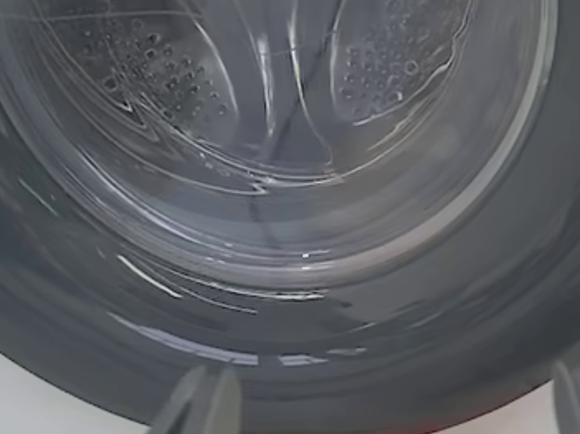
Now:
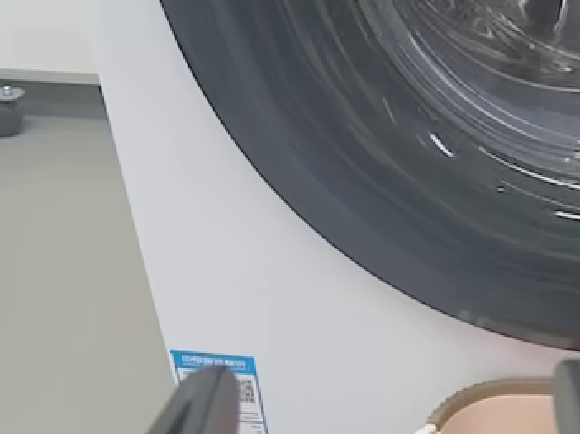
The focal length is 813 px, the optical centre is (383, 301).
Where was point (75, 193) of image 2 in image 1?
out of view
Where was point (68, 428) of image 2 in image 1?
out of view
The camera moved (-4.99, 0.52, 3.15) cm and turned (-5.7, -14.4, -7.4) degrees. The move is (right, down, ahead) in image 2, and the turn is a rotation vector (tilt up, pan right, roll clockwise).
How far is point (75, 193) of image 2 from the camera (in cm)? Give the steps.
Same point in image 1: out of view, so can't triangulate
Depth ~ 100.5 cm
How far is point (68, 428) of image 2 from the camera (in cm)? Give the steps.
Same point in image 1: out of view, so can't triangulate
Depth ~ 69.1 cm
